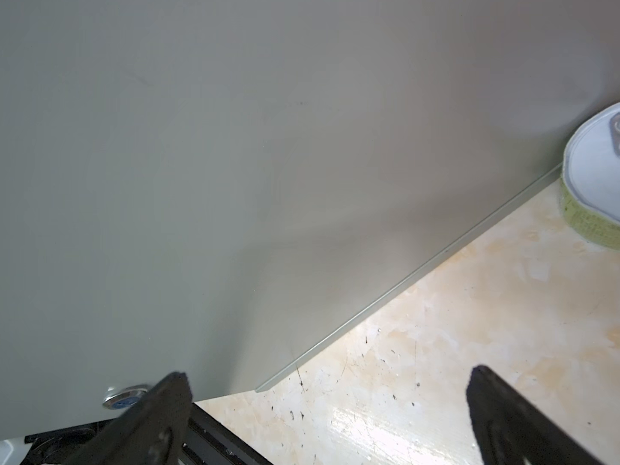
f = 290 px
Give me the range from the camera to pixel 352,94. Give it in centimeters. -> 9.9 cm
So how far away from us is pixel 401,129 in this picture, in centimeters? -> 12.0 cm
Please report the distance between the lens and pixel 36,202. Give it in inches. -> 3.5 in
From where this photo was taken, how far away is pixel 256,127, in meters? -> 0.096 m
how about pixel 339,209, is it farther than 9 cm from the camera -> yes
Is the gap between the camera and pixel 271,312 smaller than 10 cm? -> no
